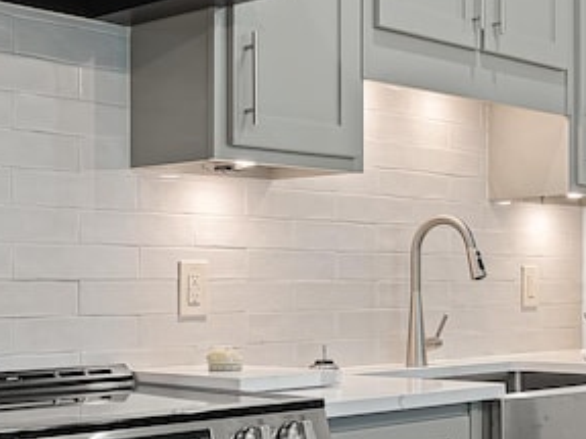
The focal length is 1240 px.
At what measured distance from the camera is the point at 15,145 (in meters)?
2.58

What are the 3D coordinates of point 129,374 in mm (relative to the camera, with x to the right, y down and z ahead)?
(-345, 329, 2649)

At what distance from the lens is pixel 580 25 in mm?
3447

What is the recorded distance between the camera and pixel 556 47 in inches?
132

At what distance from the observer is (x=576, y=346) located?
3.92 metres

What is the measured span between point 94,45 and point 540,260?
5.50 feet

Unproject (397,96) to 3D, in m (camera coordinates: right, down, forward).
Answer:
(0.28, -0.33, 3.37)

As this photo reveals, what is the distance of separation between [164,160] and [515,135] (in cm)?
126

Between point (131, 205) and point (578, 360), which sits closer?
point (131, 205)

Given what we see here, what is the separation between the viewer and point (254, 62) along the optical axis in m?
2.59

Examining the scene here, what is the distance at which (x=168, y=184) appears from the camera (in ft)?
9.26

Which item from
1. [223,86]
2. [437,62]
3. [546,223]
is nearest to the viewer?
[223,86]

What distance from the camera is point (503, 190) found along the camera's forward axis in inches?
141

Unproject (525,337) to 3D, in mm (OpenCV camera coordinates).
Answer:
(709, 361, 3723)

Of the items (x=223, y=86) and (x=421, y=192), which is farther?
(x=421, y=192)

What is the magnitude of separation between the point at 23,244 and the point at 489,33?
4.31 ft

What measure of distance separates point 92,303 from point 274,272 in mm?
510

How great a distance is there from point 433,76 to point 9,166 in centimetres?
104

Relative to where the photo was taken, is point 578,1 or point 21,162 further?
point 578,1

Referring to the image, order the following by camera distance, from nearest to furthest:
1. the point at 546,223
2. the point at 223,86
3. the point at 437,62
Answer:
the point at 223,86 → the point at 437,62 → the point at 546,223

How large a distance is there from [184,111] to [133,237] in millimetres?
323

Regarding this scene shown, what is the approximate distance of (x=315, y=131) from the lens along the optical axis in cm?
272

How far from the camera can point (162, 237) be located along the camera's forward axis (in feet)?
9.21
